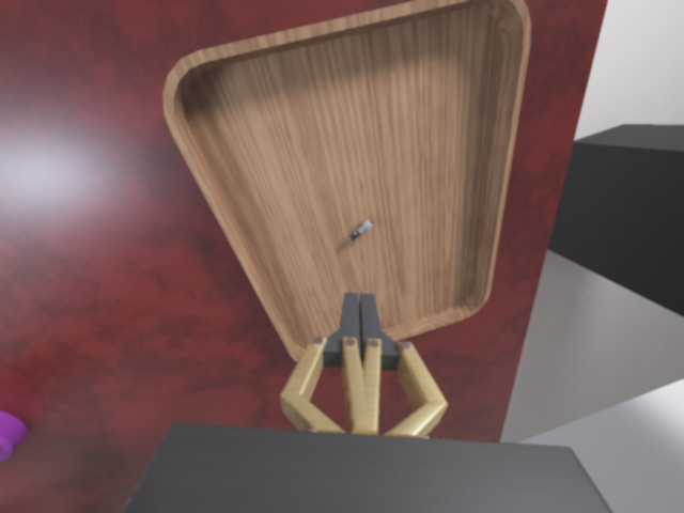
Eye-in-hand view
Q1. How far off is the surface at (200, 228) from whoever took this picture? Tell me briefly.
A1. Around 7.6 in.

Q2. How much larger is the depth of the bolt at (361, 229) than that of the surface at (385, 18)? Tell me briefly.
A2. 3.0 in farther.

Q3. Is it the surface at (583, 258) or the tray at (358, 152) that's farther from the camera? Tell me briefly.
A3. I think the surface at (583, 258).

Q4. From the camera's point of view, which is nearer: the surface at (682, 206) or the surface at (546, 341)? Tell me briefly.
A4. The surface at (682, 206) is nearer.

